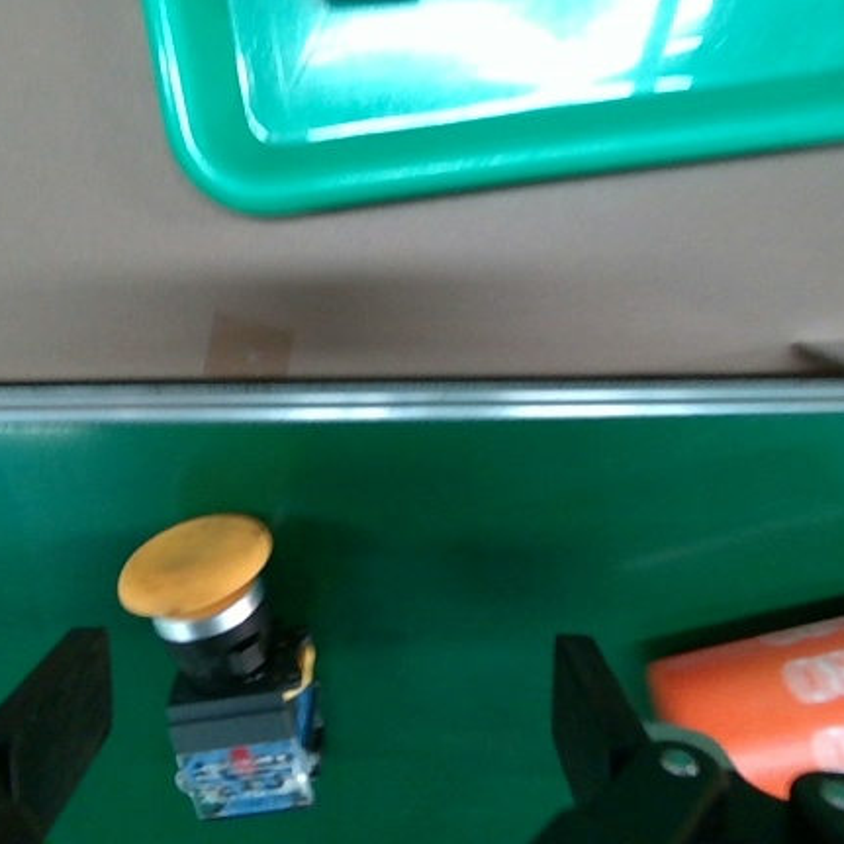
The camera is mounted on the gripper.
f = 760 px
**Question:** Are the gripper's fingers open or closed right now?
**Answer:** The gripper is open.

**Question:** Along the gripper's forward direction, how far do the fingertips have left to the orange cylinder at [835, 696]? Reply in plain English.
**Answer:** 0.8 in forward.

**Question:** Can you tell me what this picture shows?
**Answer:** A gripper's dark fingers reach over a green surface holding a push-button switch with a yellow-orange mushroom-shaped cap and an orange object, with part of a shiny green tray beyond a metal edge.

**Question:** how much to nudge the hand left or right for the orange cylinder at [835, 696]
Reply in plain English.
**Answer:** Just about 4.8 in to the right.

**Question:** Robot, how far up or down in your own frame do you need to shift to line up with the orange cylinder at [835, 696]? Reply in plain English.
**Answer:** Jog 0.9 in down.

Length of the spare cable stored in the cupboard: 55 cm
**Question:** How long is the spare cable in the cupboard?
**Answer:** 55 cm

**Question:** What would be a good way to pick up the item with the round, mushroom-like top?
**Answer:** Grip the sides of its dark body.

